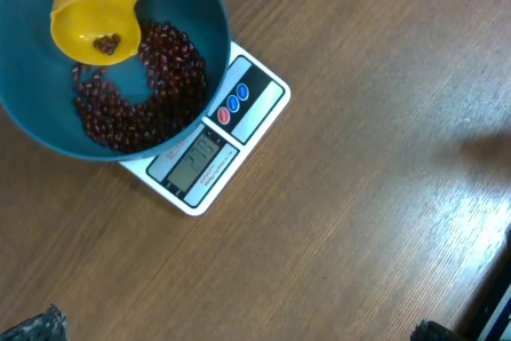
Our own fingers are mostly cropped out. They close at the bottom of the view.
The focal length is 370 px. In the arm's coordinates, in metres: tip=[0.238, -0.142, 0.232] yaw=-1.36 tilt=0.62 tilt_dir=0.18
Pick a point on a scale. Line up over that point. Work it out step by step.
Scale: at (189, 173)
Spot straight below the gripper: (236, 288)
Offset right in the picture ≈ -0.044 m
Offset up in the picture ≈ 0.100 m
Picture right, in the arm's axes = (cos(yaw), sin(yaw)) = (cos(-1.36), sin(-1.36)) = (0.209, -0.978)
Picture up, in the arm's axes = (-sin(yaw), cos(yaw)) = (0.978, 0.209)
Move = offset right × picture right + offset up × picture up = -0.044 × (0.209, -0.978) + 0.100 × (0.978, 0.209) = (0.089, 0.064) m
Target = tip + move = (0.238, -0.142) + (0.089, 0.064) = (0.327, -0.078) m
Length of the move = √(0.089² + 0.064²) = 0.110 m
Lined up to begin with (within 0.02 m)? 0.110 ≥ 0.02, so no
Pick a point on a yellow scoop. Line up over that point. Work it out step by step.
Yellow scoop: at (85, 18)
Spot straight below the gripper: (236, 288)
Offset right in the picture ≈ -0.122 m
Offset up in the picture ≈ 0.209 m
Picture right, in the arm's axes = (cos(yaw), sin(yaw)) = (cos(-1.36), sin(-1.36)) = (0.209, -0.978)
Picture up, in the arm's axes = (-sin(yaw), cos(yaw)) = (0.978, 0.209)
Move = offset right × picture right + offset up × picture up = -0.122 × (0.209, -0.978) + 0.209 × (0.978, 0.209) = (0.179, 0.163) m
Target = tip + move = (0.238, -0.142) + (0.179, 0.163) = (0.417, 0.021) m
Length of the move = √(0.179² + 0.163²) = 0.242 m
Lined up to begin with (within 0.02 m)? 0.242 ≥ 0.02, so no
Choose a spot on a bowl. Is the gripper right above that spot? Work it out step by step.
Bowl: at (29, 66)
Spot straight below the gripper: (236, 288)
Offset right in the picture ≈ -0.165 m
Offset up in the picture ≈ 0.171 m
Picture right, in the arm's axes = (cos(yaw), sin(yaw)) = (cos(-1.36), sin(-1.36)) = (0.209, -0.978)
Picture up, in the arm's axes = (-sin(yaw), cos(yaw)) = (0.978, 0.209)
Move = offset right × picture right + offset up × picture up = -0.165 × (0.209, -0.978) + 0.171 × (0.978, 0.209) = (0.133, 0.197) m
Target = tip + move = (0.238, -0.142) + (0.133, 0.197) = (0.371, 0.055) m
Length of the move = √(0.133² + 0.197²) = 0.238 m
Lined up (within 0.02 m)? 0.238 ≥ 0.02, so no
